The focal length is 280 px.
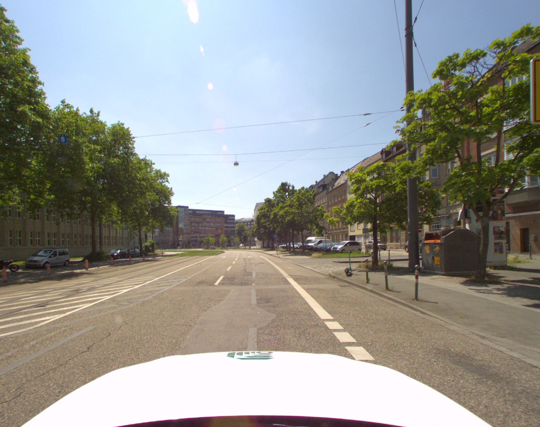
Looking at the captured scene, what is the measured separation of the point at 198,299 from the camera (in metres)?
7.54

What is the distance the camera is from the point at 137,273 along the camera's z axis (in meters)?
15.1

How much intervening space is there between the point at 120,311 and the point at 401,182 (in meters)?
13.1

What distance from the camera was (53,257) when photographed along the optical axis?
2407cm

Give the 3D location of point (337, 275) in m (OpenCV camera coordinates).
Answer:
(3.00, 2.79, 12.78)

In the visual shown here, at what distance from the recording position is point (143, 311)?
609cm

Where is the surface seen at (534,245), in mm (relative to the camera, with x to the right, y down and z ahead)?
(21534, 2740, 25030)

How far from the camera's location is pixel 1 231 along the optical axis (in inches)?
1182

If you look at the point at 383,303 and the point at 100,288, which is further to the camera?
the point at 100,288

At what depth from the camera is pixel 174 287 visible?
9783 millimetres

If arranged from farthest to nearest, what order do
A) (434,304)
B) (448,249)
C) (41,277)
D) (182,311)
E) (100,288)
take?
1. (41,277)
2. (448,249)
3. (100,288)
4. (434,304)
5. (182,311)

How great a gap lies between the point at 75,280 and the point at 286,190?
36.4 metres

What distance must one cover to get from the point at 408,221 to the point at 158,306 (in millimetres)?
11073

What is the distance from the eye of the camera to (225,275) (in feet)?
44.7

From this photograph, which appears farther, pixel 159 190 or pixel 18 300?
pixel 159 190

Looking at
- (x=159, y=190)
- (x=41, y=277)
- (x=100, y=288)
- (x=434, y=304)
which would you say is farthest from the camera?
(x=159, y=190)

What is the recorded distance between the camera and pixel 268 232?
65235mm

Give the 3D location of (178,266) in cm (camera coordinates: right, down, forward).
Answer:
(-677, 382, 1979)

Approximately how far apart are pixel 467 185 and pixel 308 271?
7.94 metres

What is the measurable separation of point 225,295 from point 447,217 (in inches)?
862

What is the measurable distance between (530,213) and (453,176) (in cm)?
1995

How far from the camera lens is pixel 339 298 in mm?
7744

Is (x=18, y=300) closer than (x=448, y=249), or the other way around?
(x=18, y=300)
